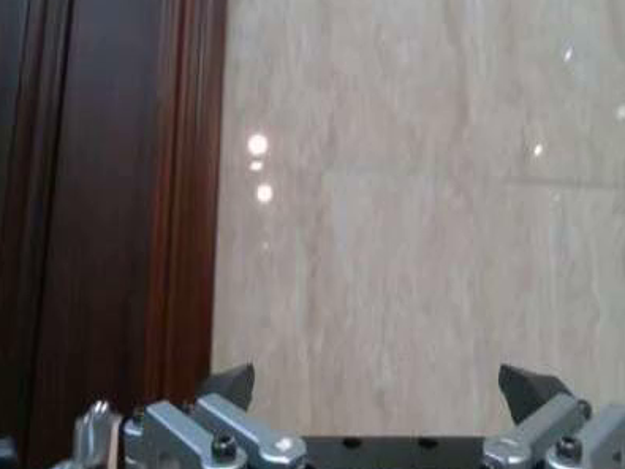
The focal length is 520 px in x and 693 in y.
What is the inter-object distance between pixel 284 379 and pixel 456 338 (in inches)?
6.20

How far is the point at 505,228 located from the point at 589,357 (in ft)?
0.388

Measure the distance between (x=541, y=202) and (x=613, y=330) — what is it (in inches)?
4.44

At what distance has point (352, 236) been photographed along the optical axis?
47.5 cm

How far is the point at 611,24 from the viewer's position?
20.89 inches

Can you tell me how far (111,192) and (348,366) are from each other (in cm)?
29.1

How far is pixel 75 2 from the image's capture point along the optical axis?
59.7 cm

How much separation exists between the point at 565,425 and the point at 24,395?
522 mm

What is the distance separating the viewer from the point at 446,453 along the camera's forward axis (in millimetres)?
140

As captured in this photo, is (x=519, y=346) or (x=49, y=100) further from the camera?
(x=49, y=100)

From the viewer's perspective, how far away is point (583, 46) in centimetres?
52.3

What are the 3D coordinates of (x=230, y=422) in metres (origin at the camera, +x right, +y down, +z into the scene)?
(-0.023, 0.040, 0.149)

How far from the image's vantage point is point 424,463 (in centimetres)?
13.6

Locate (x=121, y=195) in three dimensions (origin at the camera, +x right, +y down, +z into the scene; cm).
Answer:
(-20.0, -3.1, 56.0)

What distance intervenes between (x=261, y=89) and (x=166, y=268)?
15.4cm

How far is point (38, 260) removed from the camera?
1.795 ft

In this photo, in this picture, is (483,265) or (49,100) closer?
(483,265)

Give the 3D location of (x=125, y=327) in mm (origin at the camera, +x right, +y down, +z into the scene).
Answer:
(-187, 69, 537)

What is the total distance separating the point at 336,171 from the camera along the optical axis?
1.588ft

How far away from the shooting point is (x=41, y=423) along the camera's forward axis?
1.708 ft
